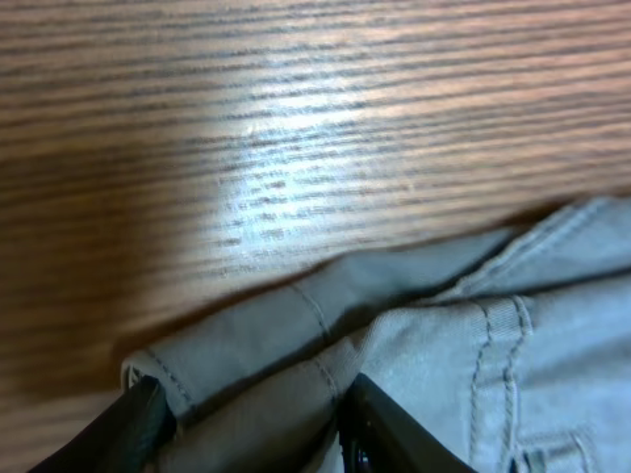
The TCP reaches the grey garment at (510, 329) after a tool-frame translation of seven centimetres to the right, zero centimetres up and two centimetres forward.
